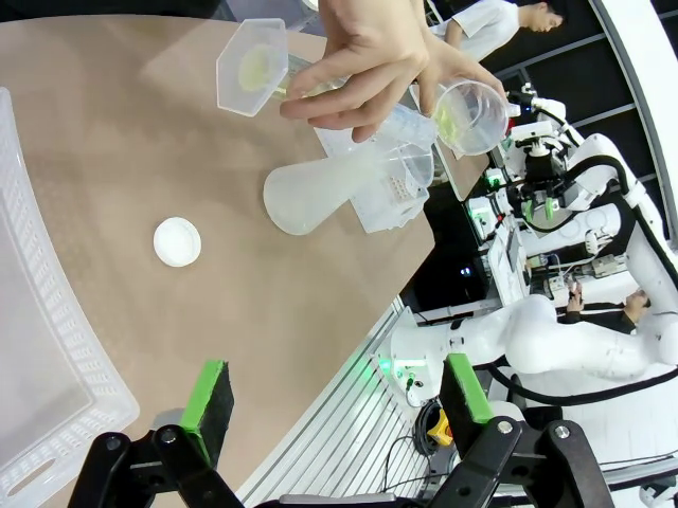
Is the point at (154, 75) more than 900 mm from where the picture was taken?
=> no
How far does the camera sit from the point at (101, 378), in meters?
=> about 0.248 m
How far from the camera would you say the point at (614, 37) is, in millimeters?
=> about 3026 mm
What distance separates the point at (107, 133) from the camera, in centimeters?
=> about 35.0 cm
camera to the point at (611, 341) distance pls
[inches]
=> about 24.9 in
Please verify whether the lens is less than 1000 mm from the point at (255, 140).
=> yes
